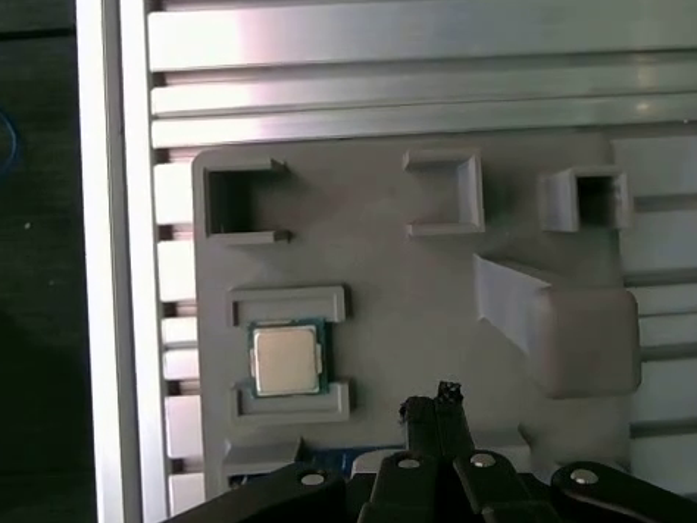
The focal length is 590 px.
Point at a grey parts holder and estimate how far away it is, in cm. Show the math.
Position in the image: (578, 335)
Edge pixels: (540, 387), (566, 283)
Span in pixels = √((566 − 540)² + (387 − 283)²) = 107 px
Physical span ≈ 3.0 cm
Depth = focal length × physical span / span in pixels = 590 × 3.0 / 107 = 16.5 cm
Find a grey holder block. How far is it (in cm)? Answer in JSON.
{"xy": [594, 199], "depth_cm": 29.1}
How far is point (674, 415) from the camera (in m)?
0.31
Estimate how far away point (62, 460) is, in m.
1.13
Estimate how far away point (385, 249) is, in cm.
29.9
